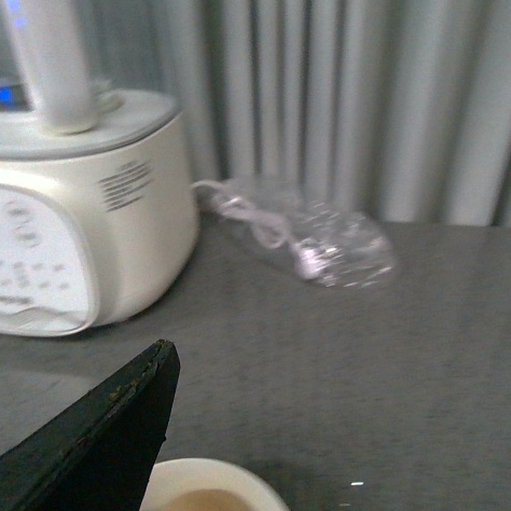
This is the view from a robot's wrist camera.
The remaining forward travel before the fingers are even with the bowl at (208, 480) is 0.061 m.
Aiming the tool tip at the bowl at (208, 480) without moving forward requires 0.062 m to the left and 0.147 m down.
